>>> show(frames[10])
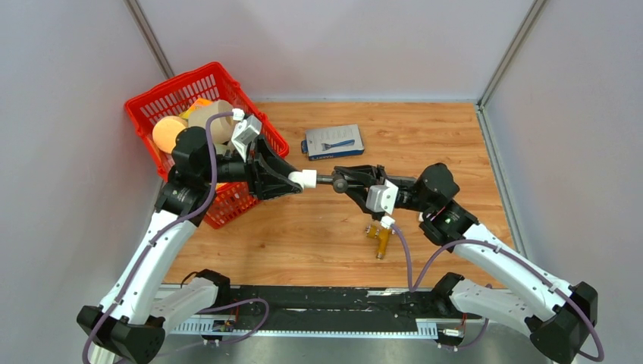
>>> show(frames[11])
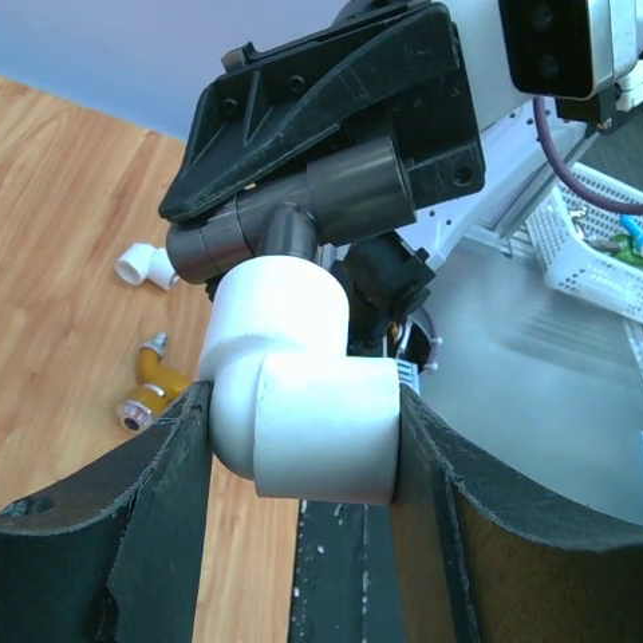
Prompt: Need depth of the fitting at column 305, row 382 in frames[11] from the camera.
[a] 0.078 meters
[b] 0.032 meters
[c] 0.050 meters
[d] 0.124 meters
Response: [d] 0.124 meters

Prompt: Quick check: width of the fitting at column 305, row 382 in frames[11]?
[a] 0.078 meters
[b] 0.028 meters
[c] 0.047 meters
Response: [c] 0.047 meters

